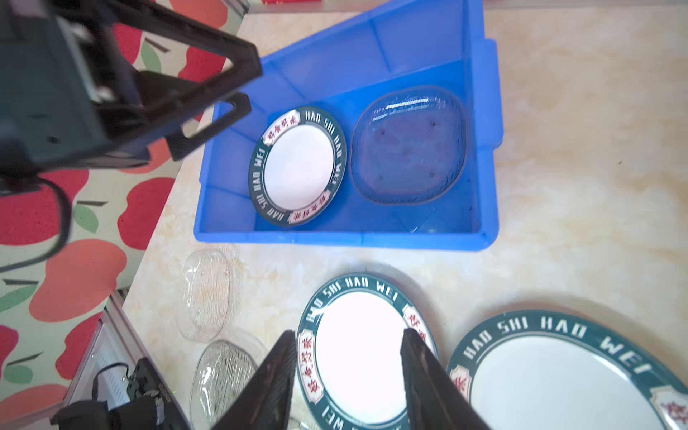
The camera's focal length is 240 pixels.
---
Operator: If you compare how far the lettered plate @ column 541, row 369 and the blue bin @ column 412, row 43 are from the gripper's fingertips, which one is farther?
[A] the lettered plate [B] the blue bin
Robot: B
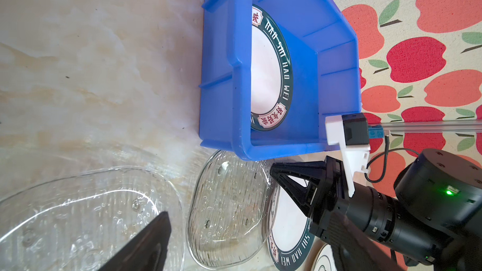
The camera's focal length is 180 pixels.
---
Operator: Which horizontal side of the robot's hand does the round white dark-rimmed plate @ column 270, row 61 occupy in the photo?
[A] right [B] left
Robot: A
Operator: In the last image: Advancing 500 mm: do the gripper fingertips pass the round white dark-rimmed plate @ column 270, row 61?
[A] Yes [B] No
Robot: A
